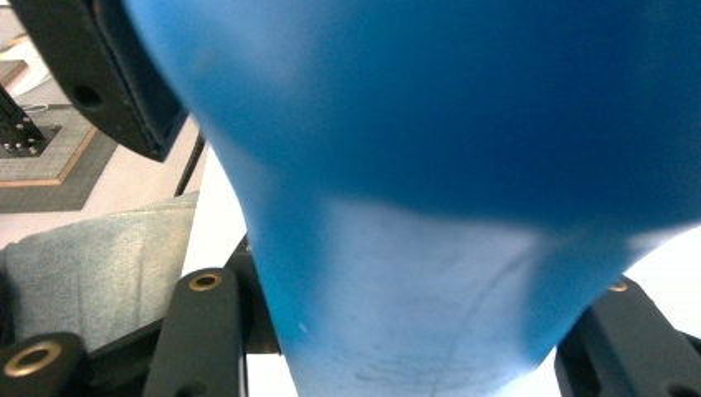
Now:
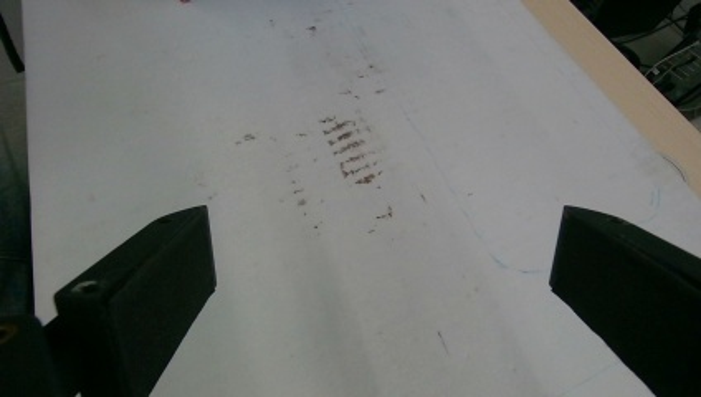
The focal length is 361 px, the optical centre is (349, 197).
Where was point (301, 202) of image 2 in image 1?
out of view
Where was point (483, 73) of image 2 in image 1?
out of view
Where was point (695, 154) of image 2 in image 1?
out of view
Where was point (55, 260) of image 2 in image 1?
out of view
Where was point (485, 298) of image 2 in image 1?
out of view
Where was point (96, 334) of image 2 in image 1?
on the gripper
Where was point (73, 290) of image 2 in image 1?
on the gripper
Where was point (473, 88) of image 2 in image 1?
out of view
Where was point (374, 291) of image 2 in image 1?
out of view
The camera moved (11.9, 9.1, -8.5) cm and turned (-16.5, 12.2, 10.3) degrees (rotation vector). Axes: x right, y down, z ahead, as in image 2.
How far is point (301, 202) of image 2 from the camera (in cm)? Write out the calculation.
Match in image 1: out of view, so can't triangulate
Estimated depth ≈ 27.7 cm
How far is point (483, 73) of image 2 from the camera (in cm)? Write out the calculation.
Match in image 1: out of view, so can't triangulate
Estimated depth ≈ 35.5 cm
